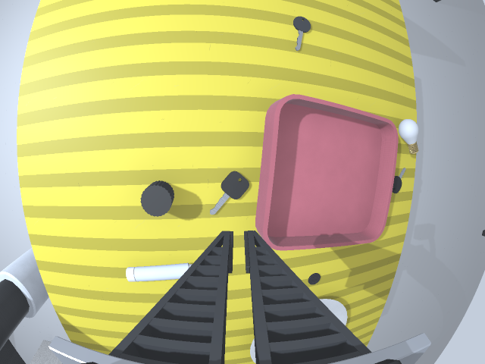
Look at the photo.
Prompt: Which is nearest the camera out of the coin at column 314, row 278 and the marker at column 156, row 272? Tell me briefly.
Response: Should be the marker.

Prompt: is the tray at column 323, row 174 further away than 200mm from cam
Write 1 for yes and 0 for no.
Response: 1

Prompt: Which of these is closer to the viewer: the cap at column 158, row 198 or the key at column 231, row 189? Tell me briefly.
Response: Looks like the cap.

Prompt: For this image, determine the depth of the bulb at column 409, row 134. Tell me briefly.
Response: Roughly 267mm.

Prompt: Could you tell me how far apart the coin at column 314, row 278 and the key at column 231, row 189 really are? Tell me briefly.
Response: Looks like 184mm.

